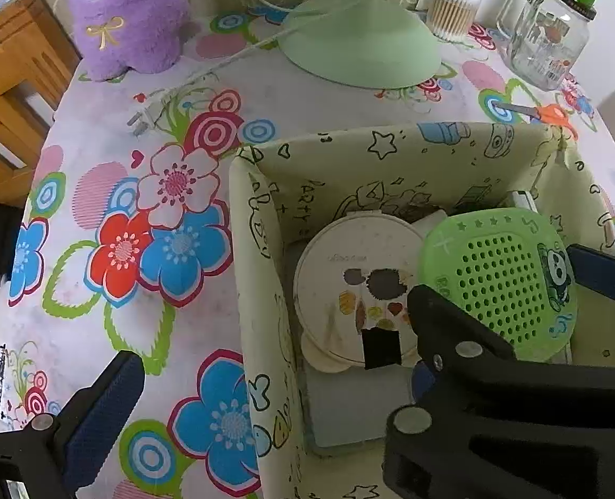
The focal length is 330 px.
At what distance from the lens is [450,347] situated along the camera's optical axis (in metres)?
0.078

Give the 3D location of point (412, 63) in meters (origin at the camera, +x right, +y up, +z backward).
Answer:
(0.106, 0.180, -0.266)

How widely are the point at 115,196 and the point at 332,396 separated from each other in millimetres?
220

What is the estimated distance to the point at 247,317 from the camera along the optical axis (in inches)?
4.11

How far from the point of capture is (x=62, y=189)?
23.1cm

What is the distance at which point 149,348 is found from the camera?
18.9 cm

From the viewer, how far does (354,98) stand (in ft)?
0.856

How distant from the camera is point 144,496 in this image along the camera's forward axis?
15.2 cm

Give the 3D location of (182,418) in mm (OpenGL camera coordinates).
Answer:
(-78, -108, -175)

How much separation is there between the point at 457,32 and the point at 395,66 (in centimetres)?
13.4

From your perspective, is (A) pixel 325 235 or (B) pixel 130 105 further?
(B) pixel 130 105

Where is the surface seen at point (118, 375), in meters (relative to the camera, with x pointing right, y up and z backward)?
(-0.060, -0.041, -0.085)

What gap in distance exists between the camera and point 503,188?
0.174 metres

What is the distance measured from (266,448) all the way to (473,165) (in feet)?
0.518

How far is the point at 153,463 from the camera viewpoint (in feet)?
0.532

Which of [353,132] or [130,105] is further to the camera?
[130,105]

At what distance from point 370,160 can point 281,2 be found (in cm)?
32.9

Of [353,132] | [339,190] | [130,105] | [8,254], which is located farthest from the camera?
[8,254]

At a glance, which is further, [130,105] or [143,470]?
[130,105]

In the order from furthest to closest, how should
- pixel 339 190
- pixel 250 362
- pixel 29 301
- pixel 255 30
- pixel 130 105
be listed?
1. pixel 255 30
2. pixel 130 105
3. pixel 29 301
4. pixel 339 190
5. pixel 250 362

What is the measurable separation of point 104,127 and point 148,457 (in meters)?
0.293

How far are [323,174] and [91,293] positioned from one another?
190 millimetres

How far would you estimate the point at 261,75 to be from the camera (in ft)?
0.892
